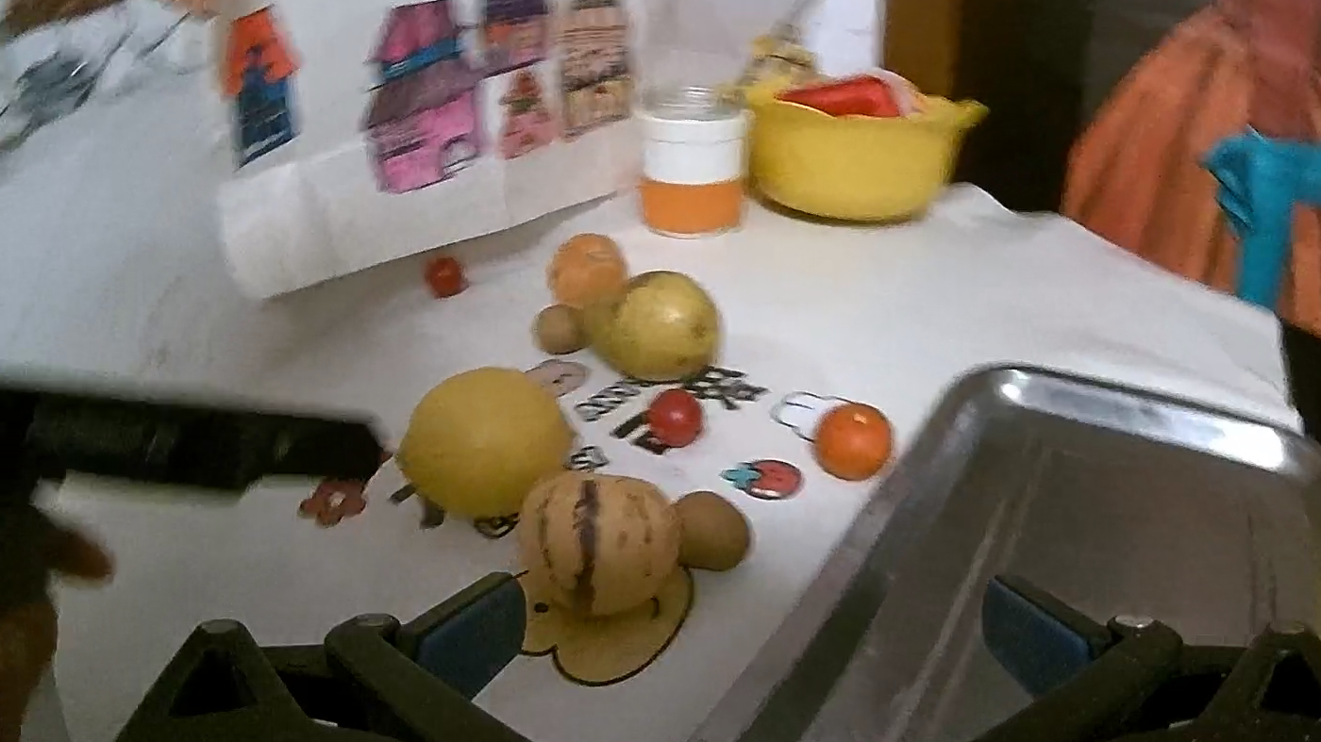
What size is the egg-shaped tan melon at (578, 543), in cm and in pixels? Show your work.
Physical size ≈ 4.8 cm
Endpoints: (517, 537), (677, 553)
Apparent size = √((677 − 517)² + (553 − 537)²) = 161 px
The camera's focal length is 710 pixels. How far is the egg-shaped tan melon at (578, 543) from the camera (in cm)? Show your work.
Distance = focal length × physical size / apparent size = 710 × 4.8 / 161 = 21.2 cm
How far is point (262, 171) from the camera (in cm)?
28.8
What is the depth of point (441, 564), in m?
0.23
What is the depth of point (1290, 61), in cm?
55.1
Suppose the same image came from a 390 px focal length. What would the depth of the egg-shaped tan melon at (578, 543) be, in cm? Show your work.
Distance = focal length × physical size / apparent size = 390 × 4.8 / 161 = 11.6 cm
